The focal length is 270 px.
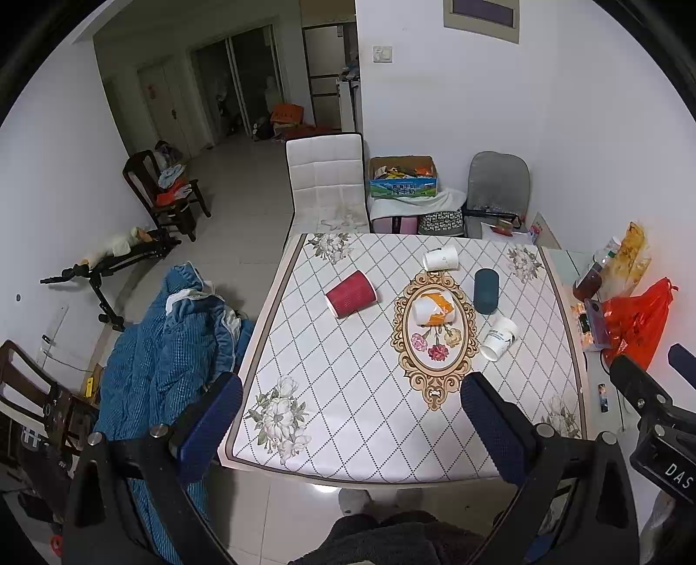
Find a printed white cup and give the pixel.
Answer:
(499, 338)

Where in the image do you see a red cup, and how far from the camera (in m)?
[351, 294], 0.631 m

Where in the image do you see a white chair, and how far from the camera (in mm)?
(326,178), 1345 mm

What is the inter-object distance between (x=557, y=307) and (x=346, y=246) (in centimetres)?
70.1

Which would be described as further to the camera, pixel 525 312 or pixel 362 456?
pixel 525 312

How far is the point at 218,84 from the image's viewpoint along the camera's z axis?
3323mm

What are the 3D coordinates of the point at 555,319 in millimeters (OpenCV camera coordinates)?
(602, 72, 609)

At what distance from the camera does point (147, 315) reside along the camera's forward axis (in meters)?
1.014

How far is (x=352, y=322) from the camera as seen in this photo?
662mm

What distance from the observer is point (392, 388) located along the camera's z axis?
1.806 feet

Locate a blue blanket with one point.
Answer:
[161, 348]

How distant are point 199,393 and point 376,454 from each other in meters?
0.777

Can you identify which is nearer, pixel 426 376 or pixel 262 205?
pixel 426 376

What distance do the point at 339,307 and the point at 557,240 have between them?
1.172 meters

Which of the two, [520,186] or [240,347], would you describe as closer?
[240,347]

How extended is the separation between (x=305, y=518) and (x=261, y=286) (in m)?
1.429

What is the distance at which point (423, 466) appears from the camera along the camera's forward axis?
437mm

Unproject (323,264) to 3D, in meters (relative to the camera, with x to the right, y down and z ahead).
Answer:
(-0.078, -0.089, 0.788)

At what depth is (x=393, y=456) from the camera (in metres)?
0.458

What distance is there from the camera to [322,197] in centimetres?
141.5

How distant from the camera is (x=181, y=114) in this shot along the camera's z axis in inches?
121.52

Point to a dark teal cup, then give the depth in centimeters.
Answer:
[486,290], 62.0 centimeters

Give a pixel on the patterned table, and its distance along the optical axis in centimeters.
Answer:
(348,391), 55.4 centimeters
